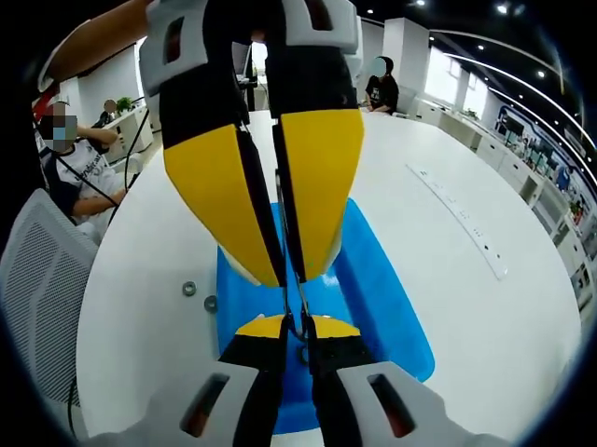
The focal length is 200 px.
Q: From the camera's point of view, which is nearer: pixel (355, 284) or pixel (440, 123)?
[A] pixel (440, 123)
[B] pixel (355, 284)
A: [B] pixel (355, 284)
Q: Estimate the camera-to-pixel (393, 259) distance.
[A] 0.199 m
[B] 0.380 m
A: [A] 0.199 m
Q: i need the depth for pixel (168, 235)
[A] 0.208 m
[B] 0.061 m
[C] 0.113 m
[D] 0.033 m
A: [A] 0.208 m
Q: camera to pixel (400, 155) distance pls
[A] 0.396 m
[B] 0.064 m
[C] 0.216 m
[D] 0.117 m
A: [A] 0.396 m
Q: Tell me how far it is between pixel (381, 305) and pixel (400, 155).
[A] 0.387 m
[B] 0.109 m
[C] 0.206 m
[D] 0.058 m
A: [A] 0.387 m
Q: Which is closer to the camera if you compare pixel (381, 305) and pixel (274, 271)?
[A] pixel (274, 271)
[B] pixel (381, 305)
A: [A] pixel (274, 271)
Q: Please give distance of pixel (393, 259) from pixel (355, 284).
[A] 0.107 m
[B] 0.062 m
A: [B] 0.062 m
